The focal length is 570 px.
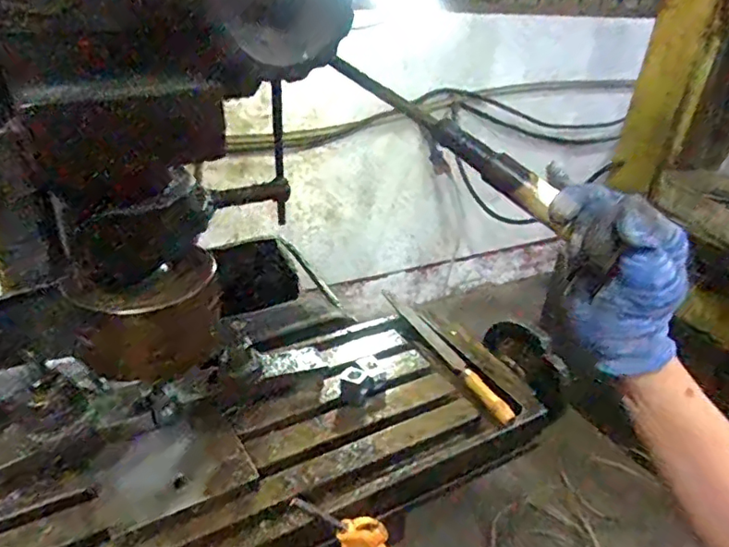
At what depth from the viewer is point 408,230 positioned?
2305mm

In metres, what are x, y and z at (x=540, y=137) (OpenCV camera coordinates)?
(0.716, -0.556, 2.333)

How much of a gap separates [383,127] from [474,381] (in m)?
1.470

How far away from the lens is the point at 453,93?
201.4 centimetres

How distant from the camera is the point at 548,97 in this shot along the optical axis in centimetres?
233.5

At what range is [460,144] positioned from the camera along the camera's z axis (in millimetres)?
429

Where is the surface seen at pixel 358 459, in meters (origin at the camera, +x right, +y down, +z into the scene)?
(-0.006, 0.185, 0.570)

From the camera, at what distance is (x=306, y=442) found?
1.944ft

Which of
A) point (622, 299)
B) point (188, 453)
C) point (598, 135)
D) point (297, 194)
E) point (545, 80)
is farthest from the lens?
point (598, 135)

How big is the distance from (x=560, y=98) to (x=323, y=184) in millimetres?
1092

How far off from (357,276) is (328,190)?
0.372 m

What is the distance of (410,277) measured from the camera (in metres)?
2.407

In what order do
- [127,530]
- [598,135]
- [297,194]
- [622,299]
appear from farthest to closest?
[598,135] > [297,194] > [127,530] > [622,299]

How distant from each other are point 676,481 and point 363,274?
1845 mm

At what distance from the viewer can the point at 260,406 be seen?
0.597 m

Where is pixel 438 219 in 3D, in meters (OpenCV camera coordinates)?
(0.305, -0.223, 2.362)

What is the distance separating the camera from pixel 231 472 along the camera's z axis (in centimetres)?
52.6

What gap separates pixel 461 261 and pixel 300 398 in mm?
1933

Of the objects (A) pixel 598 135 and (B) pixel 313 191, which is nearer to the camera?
(B) pixel 313 191

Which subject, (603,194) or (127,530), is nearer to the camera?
(603,194)

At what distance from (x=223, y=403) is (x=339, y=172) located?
58.76 inches

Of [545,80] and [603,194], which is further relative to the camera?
[545,80]

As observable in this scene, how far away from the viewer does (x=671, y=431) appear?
38.6cm
